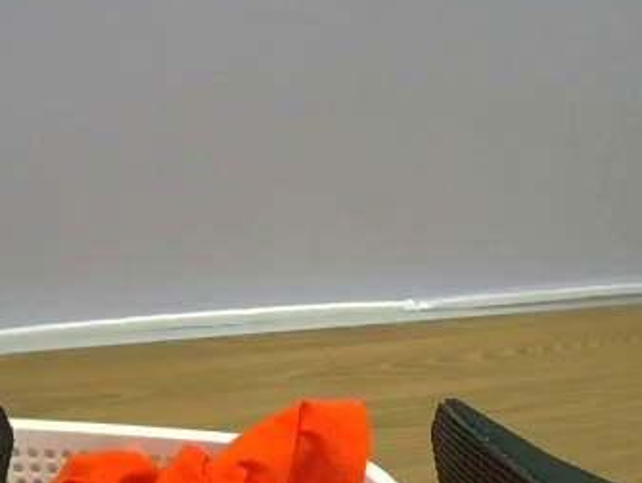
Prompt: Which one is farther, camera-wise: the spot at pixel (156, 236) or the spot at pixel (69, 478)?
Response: That would be the spot at pixel (156, 236).

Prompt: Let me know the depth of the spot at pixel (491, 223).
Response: About 78.5 centimeters.

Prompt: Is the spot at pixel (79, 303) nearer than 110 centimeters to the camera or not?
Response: Yep.

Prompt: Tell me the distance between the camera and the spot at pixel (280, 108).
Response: Approximately 66.0 centimeters.

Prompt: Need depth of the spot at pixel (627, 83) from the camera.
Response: 74.3 centimeters.

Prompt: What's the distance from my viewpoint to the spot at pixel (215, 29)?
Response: That's 61.2 centimeters.

